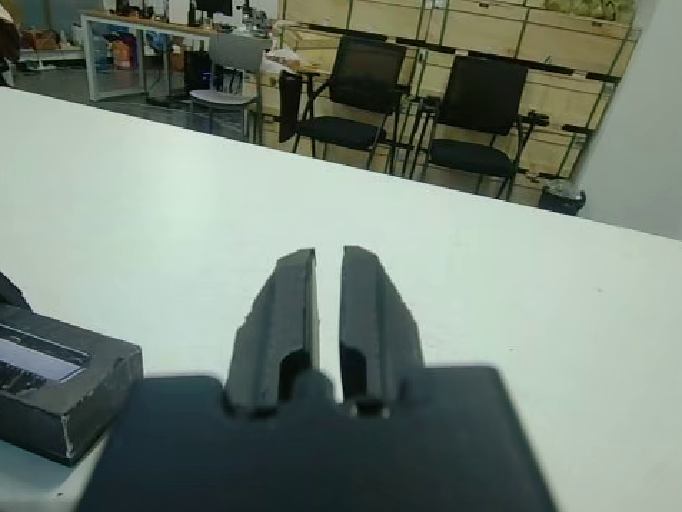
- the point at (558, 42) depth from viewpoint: 2.4 m
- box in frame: Yes
